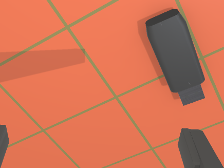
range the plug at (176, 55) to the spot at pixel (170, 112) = 44 mm.
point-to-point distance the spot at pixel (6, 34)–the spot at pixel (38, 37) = 15 mm.
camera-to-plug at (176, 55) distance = 140 mm.
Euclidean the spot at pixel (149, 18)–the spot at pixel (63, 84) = 56 mm.
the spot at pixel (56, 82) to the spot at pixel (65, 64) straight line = 12 mm.
